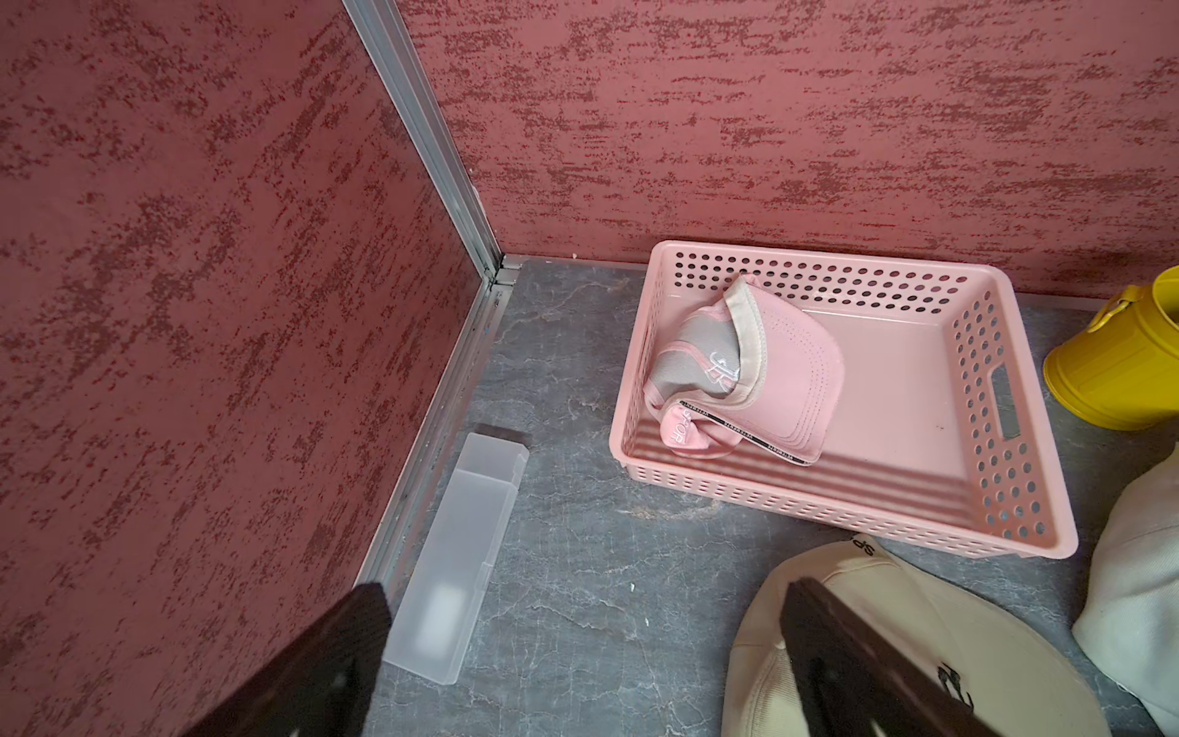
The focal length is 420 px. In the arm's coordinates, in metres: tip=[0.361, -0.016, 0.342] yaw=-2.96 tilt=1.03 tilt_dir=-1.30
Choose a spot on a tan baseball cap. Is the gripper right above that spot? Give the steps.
Tan baseball cap: at (980, 653)
Spot straight below the gripper: (636, 632)
Offset right in the picture ~ 0.261 m
Offset up in the picture ~ -0.014 m
Picture right, in the arm's axes = (cos(yaw), sin(yaw)) = (cos(-2.96), sin(-2.96)) = (-0.984, -0.181)
Picture up, in the arm's axes = (-sin(yaw), cos(yaw)) = (0.181, -0.984)
Move = offset right * picture right + offset up * picture up = 0.261 * (-0.984, -0.181) + (-0.014) * (0.181, -0.984) = (-0.259, -0.033) m
Goal = tip + move = (0.361, -0.016) + (-0.259, -0.033) = (0.102, -0.049) m
Length of the move = sqrt((-0.259)**2 + (-0.033)**2) = 0.261 m
Lined up (within 0.02 m)? 0.261 >= 0.02, so no
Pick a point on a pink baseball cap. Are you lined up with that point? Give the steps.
Pink baseball cap: at (775, 410)
Spot straight below the gripper: (636, 632)
Offset right in the picture ~ 0.154 m
Offset up in the picture ~ 0.181 m
Picture right, in the arm's axes = (cos(yaw), sin(yaw)) = (cos(-2.96), sin(-2.96)) = (-0.984, -0.181)
Picture up, in the arm's axes = (-sin(yaw), cos(yaw)) = (0.181, -0.984)
Move = offset right * picture right + offset up * picture up = 0.154 * (-0.984, -0.181) + 0.181 * (0.181, -0.984) = (-0.119, -0.206) m
Goal = tip + move = (0.361, -0.016) + (-0.119, -0.206) = (0.242, -0.222) m
Length of the move = sqrt((-0.119)**2 + (-0.206)**2) = 0.238 m
Lined up (within 0.02 m)? 0.238 >= 0.02, so no
